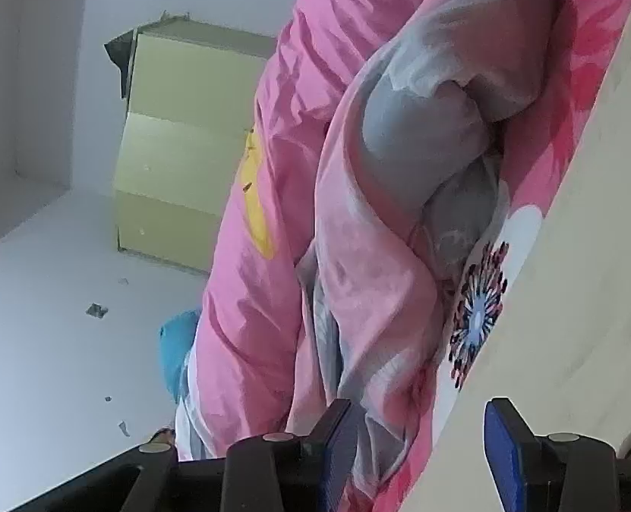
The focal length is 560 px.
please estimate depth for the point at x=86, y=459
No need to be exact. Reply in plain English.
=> From where the picture was taken, the point at x=86, y=459 is about 6 ft away.
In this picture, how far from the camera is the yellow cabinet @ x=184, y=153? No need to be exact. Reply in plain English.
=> Seen from the camera, the yellow cabinet @ x=184, y=153 lies at a depth of 8 ft.
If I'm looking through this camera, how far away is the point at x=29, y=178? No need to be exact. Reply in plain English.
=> From where the picture was taken, the point at x=29, y=178 is about 10 ft away.
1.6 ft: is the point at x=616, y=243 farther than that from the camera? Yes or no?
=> No
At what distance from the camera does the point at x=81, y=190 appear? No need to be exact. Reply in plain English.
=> The camera sees the point at x=81, y=190 at a depth of 10 ft.
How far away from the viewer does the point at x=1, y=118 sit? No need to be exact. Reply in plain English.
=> Judging by eye, the point at x=1, y=118 is 9 ft from the camera.
